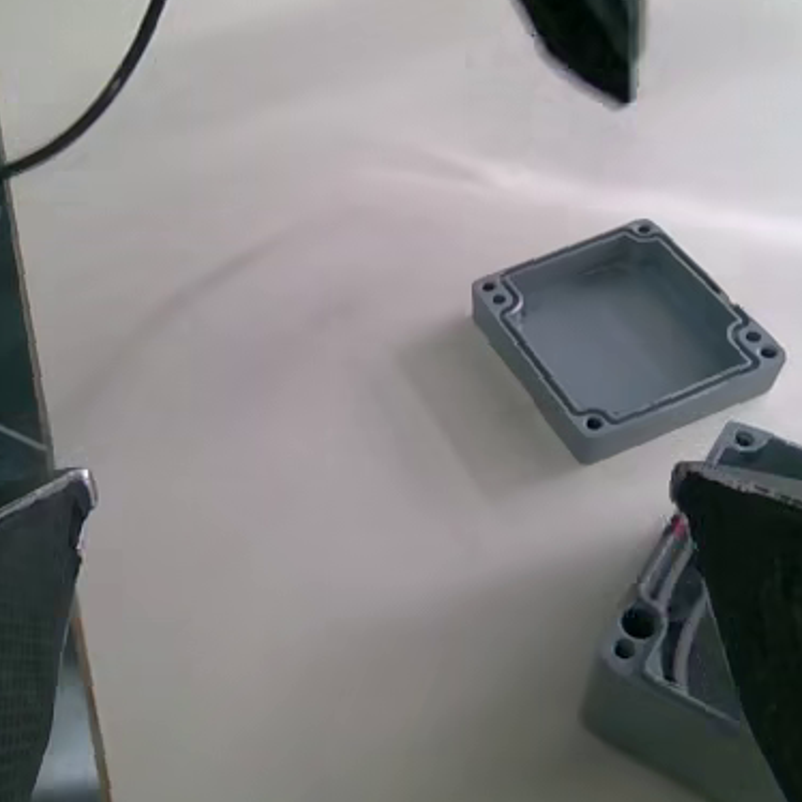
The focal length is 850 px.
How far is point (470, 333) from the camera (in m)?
0.291
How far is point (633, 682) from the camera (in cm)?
17.8
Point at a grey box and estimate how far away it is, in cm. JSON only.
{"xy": [625, 344], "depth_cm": 27.5}
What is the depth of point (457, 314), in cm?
29.8
